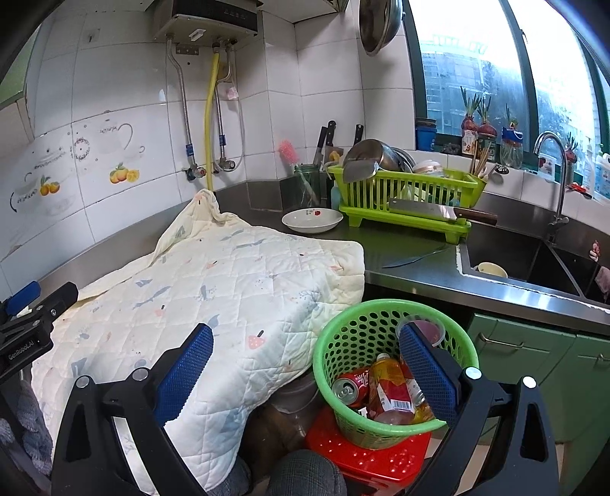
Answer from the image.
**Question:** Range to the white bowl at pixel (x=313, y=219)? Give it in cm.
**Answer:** About 75.2 cm

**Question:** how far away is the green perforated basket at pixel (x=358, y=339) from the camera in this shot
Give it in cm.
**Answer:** About 45.0 cm

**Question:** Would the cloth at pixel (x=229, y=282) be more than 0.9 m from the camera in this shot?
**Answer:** No

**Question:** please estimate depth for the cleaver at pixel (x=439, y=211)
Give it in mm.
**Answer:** About 518 mm

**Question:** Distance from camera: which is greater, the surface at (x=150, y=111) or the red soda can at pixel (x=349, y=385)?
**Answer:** The surface at (x=150, y=111)

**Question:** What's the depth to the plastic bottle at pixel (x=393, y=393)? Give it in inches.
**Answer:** About 12.2 in

